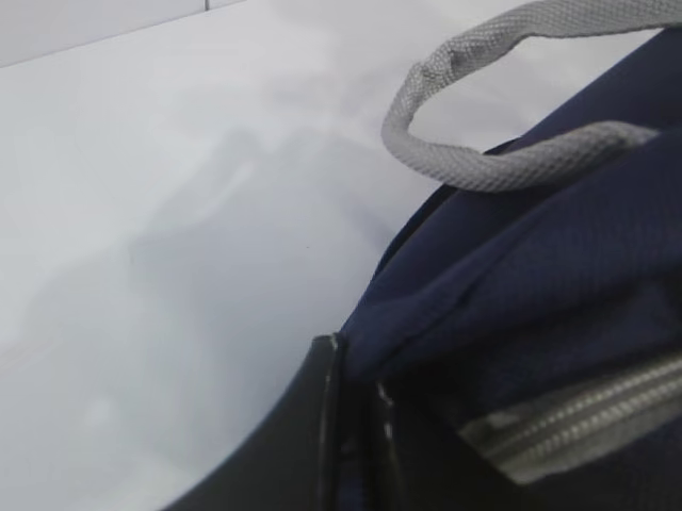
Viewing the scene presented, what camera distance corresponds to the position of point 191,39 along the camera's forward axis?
40.7 cm

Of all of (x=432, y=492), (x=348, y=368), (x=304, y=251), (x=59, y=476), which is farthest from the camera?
(x=304, y=251)

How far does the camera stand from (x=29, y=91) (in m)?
0.348

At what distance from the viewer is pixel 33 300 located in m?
0.262

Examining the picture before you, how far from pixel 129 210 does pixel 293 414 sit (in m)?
0.250

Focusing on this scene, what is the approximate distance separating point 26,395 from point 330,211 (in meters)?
0.183

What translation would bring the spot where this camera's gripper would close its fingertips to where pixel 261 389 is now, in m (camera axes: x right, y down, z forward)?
(-0.041, 0.037, 0.133)

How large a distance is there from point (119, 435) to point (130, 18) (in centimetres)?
32.1

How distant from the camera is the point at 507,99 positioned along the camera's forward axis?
420 mm

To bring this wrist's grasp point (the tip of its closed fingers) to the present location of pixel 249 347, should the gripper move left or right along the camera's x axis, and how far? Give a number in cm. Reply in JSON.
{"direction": "left", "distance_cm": 4.8}

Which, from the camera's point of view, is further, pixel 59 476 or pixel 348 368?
pixel 59 476

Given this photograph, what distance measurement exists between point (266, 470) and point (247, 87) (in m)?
0.348

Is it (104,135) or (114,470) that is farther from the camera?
(104,135)

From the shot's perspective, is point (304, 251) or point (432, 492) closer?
point (432, 492)

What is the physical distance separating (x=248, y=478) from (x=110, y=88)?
353 millimetres

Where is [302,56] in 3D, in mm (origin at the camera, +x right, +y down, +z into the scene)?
(-31, -144, 415)

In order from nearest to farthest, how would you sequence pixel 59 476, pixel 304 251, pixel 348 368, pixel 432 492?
1. pixel 432 492
2. pixel 348 368
3. pixel 59 476
4. pixel 304 251

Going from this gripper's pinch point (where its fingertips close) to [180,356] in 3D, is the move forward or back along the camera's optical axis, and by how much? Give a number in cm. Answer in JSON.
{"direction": "forward", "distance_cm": 13.6}

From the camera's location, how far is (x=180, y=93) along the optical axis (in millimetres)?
369

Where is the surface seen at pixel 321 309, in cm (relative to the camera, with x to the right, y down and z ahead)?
(-1.1, 3.8, 28.3)

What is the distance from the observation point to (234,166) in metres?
0.335

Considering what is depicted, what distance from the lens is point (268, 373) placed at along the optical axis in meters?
0.258

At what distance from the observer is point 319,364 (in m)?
0.102

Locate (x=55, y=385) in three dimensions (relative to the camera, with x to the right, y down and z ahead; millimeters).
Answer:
(-129, 67, 240)

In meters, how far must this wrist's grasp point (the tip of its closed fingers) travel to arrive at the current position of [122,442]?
0.157

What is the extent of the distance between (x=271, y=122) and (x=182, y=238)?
0.114 meters

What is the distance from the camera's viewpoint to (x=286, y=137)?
359 millimetres
